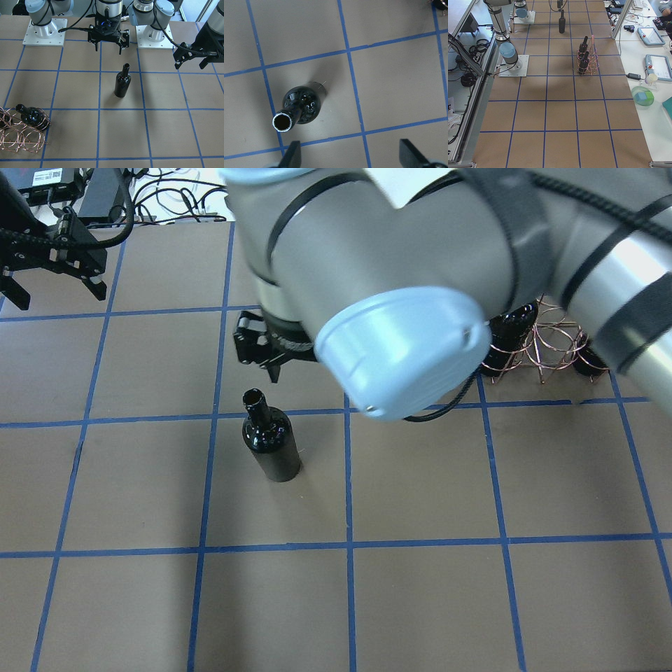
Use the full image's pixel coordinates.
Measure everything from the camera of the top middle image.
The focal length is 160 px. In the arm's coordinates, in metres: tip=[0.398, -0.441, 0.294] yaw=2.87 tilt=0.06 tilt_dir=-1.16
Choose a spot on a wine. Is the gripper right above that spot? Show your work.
Wine: at (299, 108)
Going straight down, the gripper lands at: (345, 100)
Error right in the image ≈ -0.076 m
Error up in the image ≈ 0.015 m (measured in the arm's xy plane; from this camera angle, the point appears below the landing spot)
Image right, in the arm's axes = (cos(yaw), sin(yaw)) = (cos(2.87), sin(2.87)) = (-0.963, 0.268)
Image up, in the arm's axes = (-sin(yaw), cos(yaw)) = (-0.268, -0.963)
Move = error right × image right + error up × image up = -0.076 × (-0.963, 0.268) + 0.015 × (-0.268, -0.963) = (0.069, -0.035) m
New position = tip + move = (0.398, -0.441) + (0.069, -0.035) = (0.467, -0.476) m
Length of the move = √(0.069² + (-0.035)²) = 0.077 m
Lined up (within 0.02 m)? 0.077 ≥ 0.02, so no
